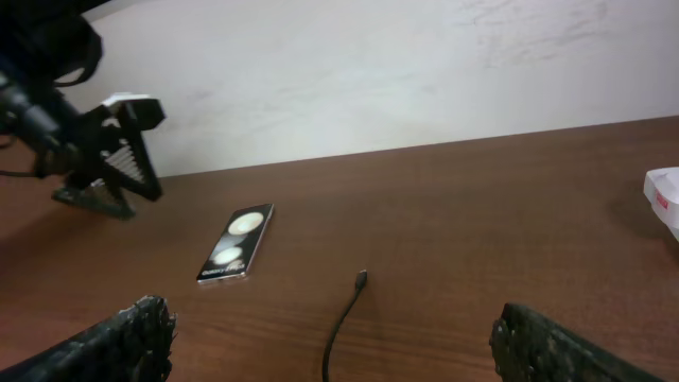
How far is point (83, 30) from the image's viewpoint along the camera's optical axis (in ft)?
1.19

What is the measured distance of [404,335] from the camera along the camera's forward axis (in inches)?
11.40

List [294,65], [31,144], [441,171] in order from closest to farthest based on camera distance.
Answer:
1. [31,144]
2. [441,171]
3. [294,65]

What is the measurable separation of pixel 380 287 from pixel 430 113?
0.36m

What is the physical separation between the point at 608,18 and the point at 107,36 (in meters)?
0.90

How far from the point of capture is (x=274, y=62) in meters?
0.64

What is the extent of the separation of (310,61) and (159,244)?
410 millimetres

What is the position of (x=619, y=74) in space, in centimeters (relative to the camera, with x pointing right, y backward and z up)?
(40.2, -48.5, 16.4)

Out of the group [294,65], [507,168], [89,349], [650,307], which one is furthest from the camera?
[294,65]

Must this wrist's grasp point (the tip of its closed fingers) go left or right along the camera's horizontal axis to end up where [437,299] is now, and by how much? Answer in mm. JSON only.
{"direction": "right", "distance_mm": 93}

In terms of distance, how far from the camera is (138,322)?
80 mm

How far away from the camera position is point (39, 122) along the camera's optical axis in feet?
1.02

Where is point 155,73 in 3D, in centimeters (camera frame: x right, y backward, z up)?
(-39.3, -74.1, 25.2)

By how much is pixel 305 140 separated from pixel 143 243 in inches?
13.83

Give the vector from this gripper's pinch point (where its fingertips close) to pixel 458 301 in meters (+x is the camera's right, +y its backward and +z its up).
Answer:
(0.109, -0.211, -0.065)

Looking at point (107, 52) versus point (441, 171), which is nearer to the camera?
point (441, 171)

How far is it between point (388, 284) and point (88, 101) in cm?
89.4

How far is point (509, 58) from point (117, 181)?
1.788 ft

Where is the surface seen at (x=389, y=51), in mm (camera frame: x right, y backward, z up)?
(89, -569, 229)

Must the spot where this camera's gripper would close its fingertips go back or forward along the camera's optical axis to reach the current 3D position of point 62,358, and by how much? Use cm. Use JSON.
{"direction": "back", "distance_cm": 3.4}

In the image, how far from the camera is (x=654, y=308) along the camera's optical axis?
253 millimetres

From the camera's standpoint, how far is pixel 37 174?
1.164 feet

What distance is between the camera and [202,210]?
0.65 metres

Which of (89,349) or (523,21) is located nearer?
(89,349)

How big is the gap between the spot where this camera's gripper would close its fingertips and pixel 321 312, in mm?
258

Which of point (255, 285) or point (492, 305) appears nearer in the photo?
point (492, 305)

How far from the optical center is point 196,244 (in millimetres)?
534
